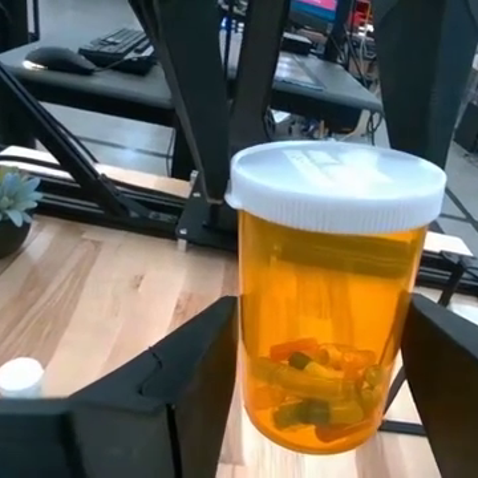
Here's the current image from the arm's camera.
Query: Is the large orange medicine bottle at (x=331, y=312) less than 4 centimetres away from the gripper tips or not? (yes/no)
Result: Yes.
